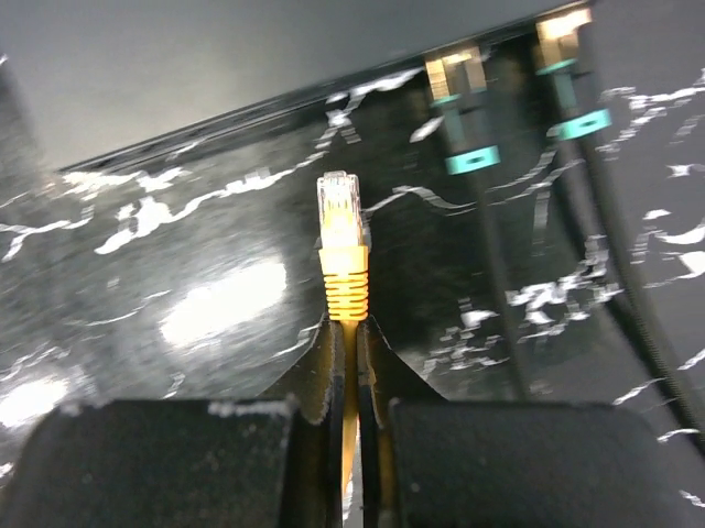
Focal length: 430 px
Does the camera see the surface at x=43, y=482 at a greater distance than the plug at pixel x=340, y=211? True or false? False.
Distance from camera: which is greater, the surface at x=589, y=260 or the surface at x=191, y=114? Answer in a sentence. Seen from the camera, of the surface at x=589, y=260 and the surface at x=191, y=114 the further one is the surface at x=589, y=260.
What's the depth of the surface at x=284, y=118 in this frame in metres? Answer in a sentence. From the viewpoint of this photo, the surface at x=284, y=118 is 0.138 m away.
Is the surface at x=229, y=79 in front of the surface at x=673, y=208, as seen from the camera? True or false? True.
Distance of the surface at x=58, y=102 from camera < 0.3 m? True or false? True.
Report the point-to-point distance between the plug at pixel x=340, y=211 and the surface at x=229, y=79. Give it in metres. Answer in a sentence. The distance of the plug at pixel x=340, y=211 from the surface at x=229, y=79 is about 0.045 m.
Measure the straight-line distance from the surface at x=673, y=208 to the surface at x=589, y=260. Give it in metres. Answer in a sentence. The segment joining the surface at x=673, y=208 and the surface at x=589, y=260 has a length of 0.033 m.
